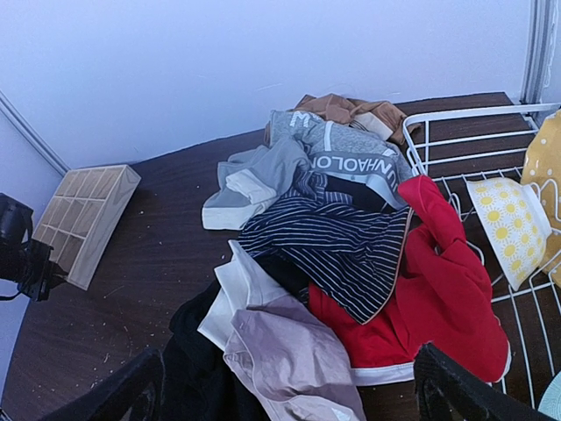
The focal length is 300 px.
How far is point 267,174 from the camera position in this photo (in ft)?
1.324

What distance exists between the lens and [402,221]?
0.940ft

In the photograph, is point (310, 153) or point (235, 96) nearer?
point (310, 153)

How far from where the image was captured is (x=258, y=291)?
11.16 inches

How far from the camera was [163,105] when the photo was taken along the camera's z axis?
56.3cm

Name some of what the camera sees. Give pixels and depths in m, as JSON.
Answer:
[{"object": "yellow patterned bowl", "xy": [504, 224], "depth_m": 0.198}]

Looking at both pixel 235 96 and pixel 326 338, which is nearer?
pixel 326 338

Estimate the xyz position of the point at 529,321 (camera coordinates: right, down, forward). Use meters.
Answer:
(0.255, 0.117, 0.220)

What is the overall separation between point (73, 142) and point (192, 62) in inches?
18.00

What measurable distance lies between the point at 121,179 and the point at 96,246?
0.150m

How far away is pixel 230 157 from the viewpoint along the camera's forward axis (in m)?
0.526

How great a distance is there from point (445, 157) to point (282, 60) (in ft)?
1.015

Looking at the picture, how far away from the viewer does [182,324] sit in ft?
0.978

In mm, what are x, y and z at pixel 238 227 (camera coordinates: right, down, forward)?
(-67, 28, 434)

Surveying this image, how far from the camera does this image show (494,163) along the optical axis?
354 mm

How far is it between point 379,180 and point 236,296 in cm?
21.7

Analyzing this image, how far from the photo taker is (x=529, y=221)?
0.619 ft

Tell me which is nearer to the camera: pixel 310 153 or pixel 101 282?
pixel 310 153
